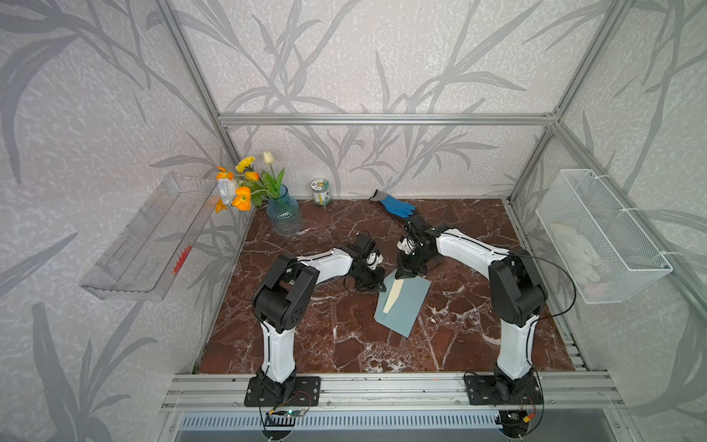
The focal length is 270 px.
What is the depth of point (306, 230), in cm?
112.3
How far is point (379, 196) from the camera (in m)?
1.235
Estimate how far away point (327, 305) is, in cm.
91.8
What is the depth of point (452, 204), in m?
1.210
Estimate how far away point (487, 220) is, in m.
1.156
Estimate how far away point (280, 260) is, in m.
0.546
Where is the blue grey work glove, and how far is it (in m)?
(393, 205), 1.176 m
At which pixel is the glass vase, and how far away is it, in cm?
(283, 212), 101.5 cm
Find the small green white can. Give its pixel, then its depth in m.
(321, 193), 1.158 m
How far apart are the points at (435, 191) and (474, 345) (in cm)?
67.4
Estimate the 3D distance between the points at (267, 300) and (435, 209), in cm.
85.9
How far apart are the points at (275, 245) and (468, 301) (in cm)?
75.0
